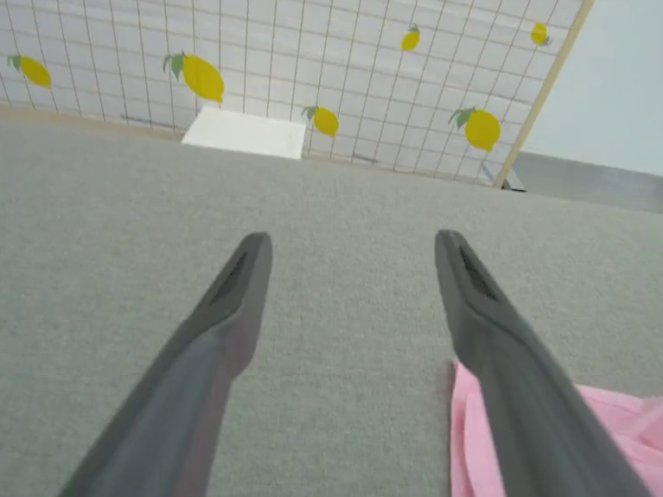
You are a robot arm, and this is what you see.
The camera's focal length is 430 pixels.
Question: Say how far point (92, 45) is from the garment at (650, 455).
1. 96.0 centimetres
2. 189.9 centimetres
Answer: 1.

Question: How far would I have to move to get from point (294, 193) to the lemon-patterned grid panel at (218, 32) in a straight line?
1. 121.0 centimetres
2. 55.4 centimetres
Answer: 2.

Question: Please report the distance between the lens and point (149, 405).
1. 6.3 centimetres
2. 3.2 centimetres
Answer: 1.

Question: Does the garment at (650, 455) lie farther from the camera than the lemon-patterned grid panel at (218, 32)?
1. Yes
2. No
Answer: 2.

